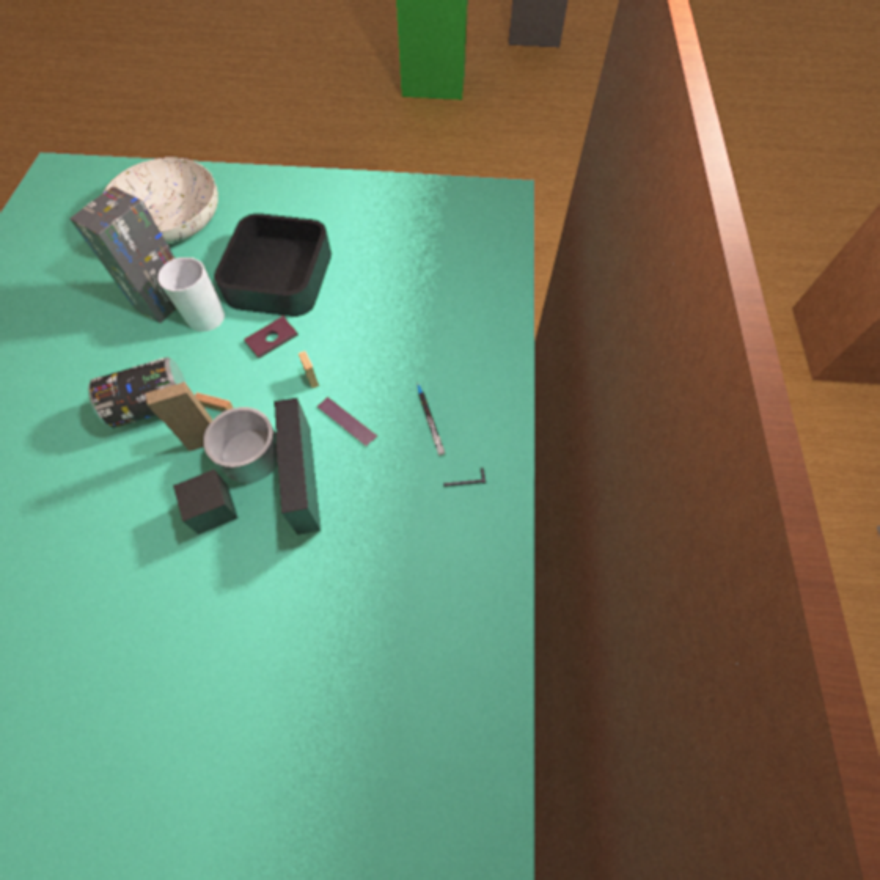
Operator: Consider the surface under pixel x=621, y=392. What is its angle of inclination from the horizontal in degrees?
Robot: 90
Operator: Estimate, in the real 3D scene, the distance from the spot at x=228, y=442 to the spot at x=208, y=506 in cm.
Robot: 12.7
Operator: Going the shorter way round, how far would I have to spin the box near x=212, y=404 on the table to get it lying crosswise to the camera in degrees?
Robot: 16
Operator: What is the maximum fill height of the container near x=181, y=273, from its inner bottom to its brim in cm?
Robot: 9.3
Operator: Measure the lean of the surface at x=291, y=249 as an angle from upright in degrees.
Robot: 90
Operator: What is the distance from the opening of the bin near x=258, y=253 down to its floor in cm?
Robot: 4.3
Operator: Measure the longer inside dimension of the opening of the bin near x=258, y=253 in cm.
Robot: 15.4
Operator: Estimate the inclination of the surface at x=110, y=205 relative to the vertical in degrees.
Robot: 90
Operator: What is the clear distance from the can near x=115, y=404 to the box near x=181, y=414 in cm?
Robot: 4.2
